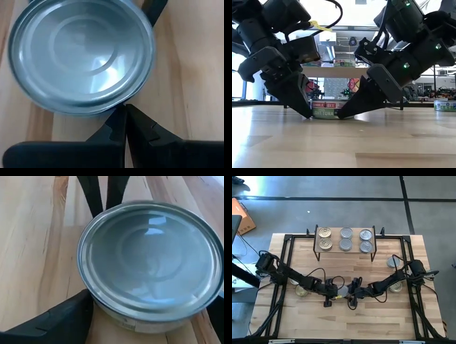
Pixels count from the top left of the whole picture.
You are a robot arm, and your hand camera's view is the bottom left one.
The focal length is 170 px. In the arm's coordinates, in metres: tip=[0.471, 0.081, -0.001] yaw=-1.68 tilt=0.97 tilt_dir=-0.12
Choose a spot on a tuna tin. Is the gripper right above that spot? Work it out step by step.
Tuna tin: pixel (152, 263)
Where the gripper would land: (152, 295)
Error right in the image ≈ -0.003 m
Error up in the image ≈ 0.004 m
Image right, in the arm's axes = (cos(yaw), sin(yaw)) = (cos(-1.68), sin(-1.68)) = (-0.109, -0.994)
Image up, in the arm's axes = (-sin(yaw), cos(yaw)) = (0.994, -0.109)
Move = error right × image right + error up × image up = -0.003 × (-0.109, -0.994) + 0.004 × (0.994, -0.109) = (0.004, 0.003) m
Target = tip + move = (0.471, 0.081) + (0.004, 0.003) = (0.475, 0.084) m
Distance to move = √(0.004² + 0.003²) = 0.005 m
Lined up (within 0.02 m)? 0.005 < 0.02, so yes
